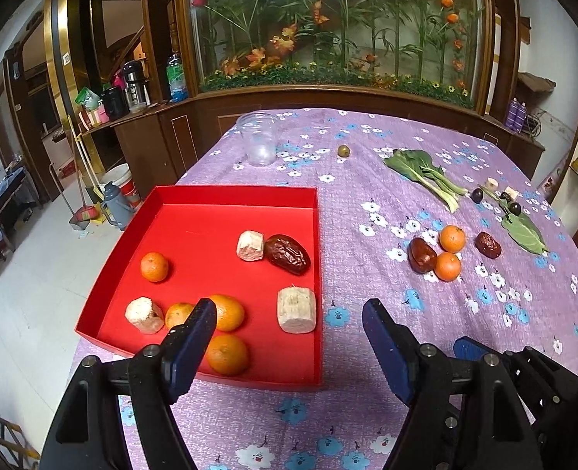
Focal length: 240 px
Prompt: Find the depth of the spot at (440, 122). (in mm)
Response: 1118 millimetres

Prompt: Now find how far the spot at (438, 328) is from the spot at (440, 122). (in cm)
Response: 143.8 centimetres

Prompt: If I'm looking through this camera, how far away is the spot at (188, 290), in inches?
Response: 9.1 inches

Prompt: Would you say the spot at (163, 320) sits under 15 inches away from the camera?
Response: Yes

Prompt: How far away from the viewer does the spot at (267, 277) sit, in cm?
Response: 24.5 centimetres

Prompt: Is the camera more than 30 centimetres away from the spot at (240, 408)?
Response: No

